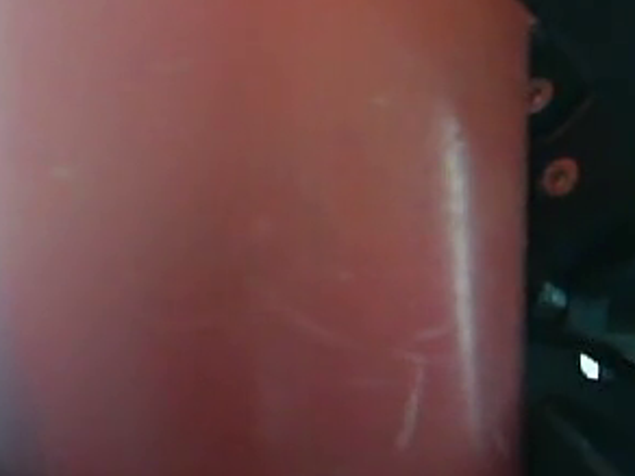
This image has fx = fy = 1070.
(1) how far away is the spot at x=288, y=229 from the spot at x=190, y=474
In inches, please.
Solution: Best guess: 0.9 in.
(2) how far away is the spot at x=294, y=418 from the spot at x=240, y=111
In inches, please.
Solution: Best guess: 1.0 in.
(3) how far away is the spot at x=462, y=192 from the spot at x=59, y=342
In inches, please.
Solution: Best guess: 1.5 in.
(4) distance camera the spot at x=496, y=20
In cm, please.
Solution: 10.5 cm or so.
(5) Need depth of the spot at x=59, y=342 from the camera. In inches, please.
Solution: 3.6 in.
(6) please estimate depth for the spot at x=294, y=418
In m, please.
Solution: The depth is 0.091 m.
